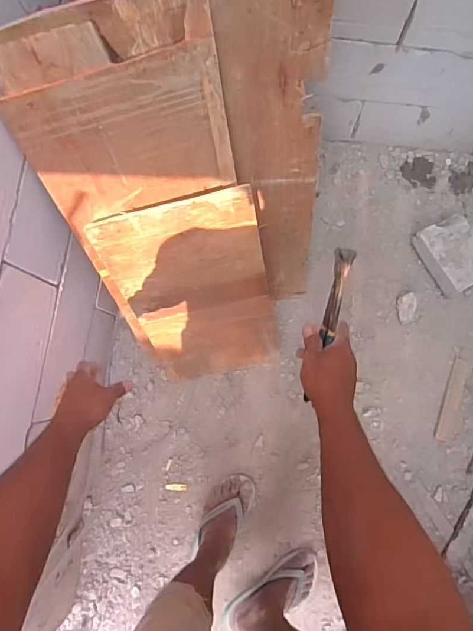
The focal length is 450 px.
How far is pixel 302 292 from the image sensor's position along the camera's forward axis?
1.24 metres

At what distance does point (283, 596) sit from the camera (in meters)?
1.10

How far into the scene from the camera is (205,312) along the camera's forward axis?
107.3 centimetres

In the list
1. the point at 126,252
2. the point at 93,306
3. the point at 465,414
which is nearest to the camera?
the point at 126,252

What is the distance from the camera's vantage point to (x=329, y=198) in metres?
1.32

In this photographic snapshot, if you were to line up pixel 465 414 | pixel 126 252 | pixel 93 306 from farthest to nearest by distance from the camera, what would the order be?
pixel 465 414
pixel 93 306
pixel 126 252

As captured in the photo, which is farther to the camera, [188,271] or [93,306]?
[93,306]

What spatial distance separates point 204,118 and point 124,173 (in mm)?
167

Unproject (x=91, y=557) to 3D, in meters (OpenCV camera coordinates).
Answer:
(-0.362, 0.619, 1.190)

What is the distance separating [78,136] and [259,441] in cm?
88.6

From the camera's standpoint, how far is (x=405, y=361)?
1.26 metres

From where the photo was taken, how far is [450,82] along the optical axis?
1039 mm

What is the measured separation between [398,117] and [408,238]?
338 millimetres

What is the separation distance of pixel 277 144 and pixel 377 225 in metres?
0.57

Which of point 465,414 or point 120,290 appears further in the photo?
point 465,414

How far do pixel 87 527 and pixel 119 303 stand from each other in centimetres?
61.9

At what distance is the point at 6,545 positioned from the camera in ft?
1.17

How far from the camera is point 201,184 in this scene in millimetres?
852

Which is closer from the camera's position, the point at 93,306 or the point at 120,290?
the point at 120,290

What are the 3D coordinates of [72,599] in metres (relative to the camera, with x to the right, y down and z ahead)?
(-0.402, 0.709, 1.168)

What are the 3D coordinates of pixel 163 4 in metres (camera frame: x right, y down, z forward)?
(-0.093, -0.419, 0.597)

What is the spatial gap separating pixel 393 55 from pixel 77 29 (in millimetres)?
730

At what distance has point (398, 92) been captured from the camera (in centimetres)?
110.5
